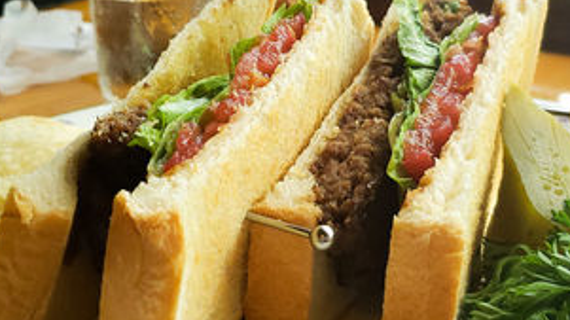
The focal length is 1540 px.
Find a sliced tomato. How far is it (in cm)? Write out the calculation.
Position in the image: (444, 103)
Endpoints: (408, 175), (487, 17)
Size in pixels = sqrt((487 - 408)^2 + (175 - 17)^2) = 177 px
Real size: about 4.5 cm
Depth = focal length * real size / size in pixels = 1540 * 4.5 / 177 = 39.2 cm
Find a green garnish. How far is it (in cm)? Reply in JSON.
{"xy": [567, 298], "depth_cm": 34.2}
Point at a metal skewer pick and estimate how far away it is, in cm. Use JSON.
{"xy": [326, 233], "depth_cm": 33.7}
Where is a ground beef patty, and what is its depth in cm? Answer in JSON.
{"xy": [370, 154], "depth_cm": 38.0}
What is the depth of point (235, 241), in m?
0.359
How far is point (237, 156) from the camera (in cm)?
36.1
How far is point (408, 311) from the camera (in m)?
0.342
